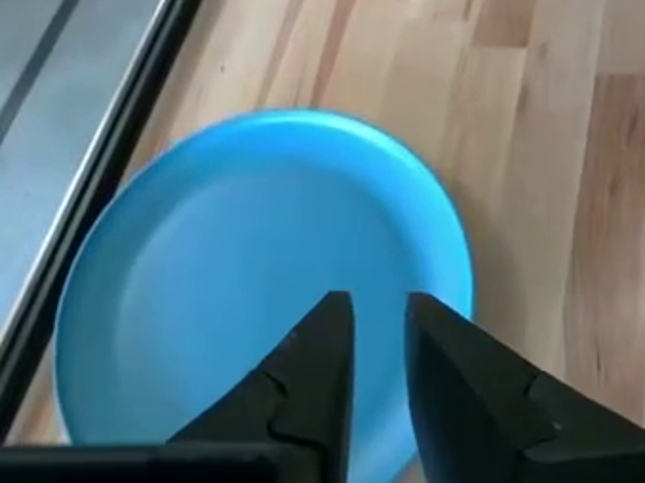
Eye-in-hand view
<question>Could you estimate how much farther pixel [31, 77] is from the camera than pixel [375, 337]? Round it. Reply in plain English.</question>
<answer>Relative to the camera, pixel [31, 77] is deeper than pixel [375, 337] by 165 centimetres.</answer>
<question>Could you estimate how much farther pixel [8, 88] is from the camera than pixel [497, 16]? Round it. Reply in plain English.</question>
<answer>Relative to the camera, pixel [8, 88] is deeper than pixel [497, 16] by 160 centimetres.</answer>
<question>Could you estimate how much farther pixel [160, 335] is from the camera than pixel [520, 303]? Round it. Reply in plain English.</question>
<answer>Relative to the camera, pixel [160, 335] is deeper than pixel [520, 303] by 6 centimetres.</answer>
